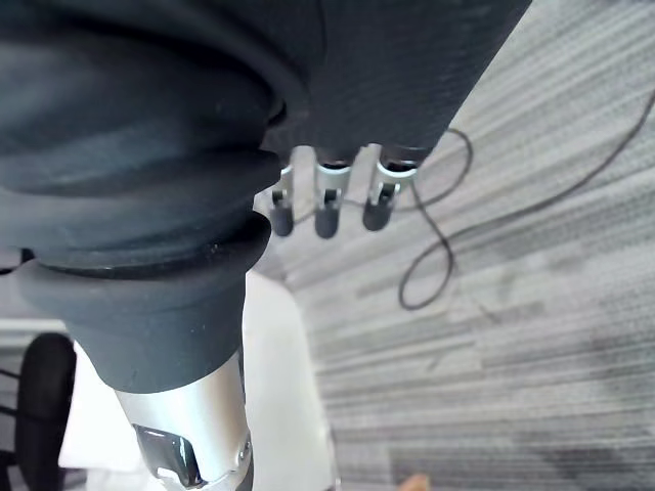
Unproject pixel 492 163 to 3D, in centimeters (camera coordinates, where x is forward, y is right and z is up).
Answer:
(54.0, 30.3, 16.6)

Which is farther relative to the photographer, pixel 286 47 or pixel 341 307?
pixel 341 307

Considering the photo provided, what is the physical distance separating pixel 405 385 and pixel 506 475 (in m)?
0.196

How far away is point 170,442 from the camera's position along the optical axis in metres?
0.070

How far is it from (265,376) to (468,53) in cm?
62.6

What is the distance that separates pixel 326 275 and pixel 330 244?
76 mm

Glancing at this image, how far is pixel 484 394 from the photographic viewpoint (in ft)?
1.681

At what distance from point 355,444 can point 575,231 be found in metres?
0.564

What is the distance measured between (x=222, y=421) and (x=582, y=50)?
0.688 metres

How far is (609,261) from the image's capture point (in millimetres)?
429

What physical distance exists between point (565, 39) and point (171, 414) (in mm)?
711

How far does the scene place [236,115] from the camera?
1.98 inches

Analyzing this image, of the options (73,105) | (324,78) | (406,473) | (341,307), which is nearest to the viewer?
(73,105)

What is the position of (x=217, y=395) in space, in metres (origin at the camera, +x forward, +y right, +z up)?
(0.072, -0.024, -0.032)

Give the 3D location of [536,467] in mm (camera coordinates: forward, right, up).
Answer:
(456, 325, -314)

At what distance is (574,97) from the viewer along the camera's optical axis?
18.58 inches

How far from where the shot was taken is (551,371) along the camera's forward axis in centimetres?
45.9

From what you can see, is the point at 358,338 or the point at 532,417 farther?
the point at 358,338

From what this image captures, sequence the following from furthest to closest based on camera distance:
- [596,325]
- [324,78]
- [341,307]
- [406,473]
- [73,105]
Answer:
1. [341,307]
2. [406,473]
3. [596,325]
4. [324,78]
5. [73,105]

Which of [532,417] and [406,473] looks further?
[406,473]

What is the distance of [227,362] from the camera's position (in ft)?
0.241

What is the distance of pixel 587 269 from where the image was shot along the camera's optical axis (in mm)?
444

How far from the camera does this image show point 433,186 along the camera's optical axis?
1.988ft
